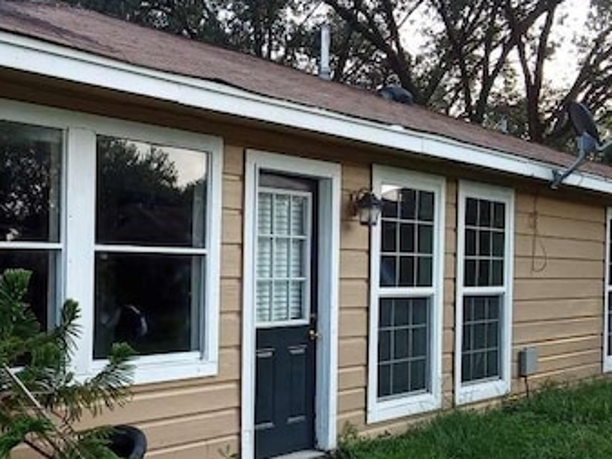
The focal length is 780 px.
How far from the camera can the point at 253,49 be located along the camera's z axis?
52.2 feet

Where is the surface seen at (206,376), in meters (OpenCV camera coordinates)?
(-0.58, 0.85, 4.47)

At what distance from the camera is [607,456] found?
5.22 m

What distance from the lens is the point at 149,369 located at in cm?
414

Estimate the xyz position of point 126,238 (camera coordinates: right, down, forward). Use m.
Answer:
(-0.94, 0.05, 4.05)

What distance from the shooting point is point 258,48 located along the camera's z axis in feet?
52.2

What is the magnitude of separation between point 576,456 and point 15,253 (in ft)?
12.4

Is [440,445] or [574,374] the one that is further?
[574,374]

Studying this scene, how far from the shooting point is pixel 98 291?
12.9 ft

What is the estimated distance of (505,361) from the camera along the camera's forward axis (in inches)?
285

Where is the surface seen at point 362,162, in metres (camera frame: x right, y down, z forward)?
(0.39, -0.48, 5.74)

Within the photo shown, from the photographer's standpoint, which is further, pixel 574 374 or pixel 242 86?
pixel 574 374

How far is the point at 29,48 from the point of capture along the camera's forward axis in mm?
3166

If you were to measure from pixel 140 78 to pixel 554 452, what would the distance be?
364 cm

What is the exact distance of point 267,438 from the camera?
16.6 ft

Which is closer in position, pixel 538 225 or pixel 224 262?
pixel 224 262

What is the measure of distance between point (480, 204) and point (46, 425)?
16.2 ft

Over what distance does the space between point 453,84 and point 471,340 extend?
1232 cm

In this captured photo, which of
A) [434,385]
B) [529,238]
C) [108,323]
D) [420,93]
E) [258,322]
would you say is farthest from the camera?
[420,93]

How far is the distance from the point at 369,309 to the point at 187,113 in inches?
86.1

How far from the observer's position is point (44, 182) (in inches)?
144

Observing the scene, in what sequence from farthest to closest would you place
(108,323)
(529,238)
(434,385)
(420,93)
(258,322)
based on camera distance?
(420,93), (529,238), (434,385), (258,322), (108,323)

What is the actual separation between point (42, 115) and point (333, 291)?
8.17 feet
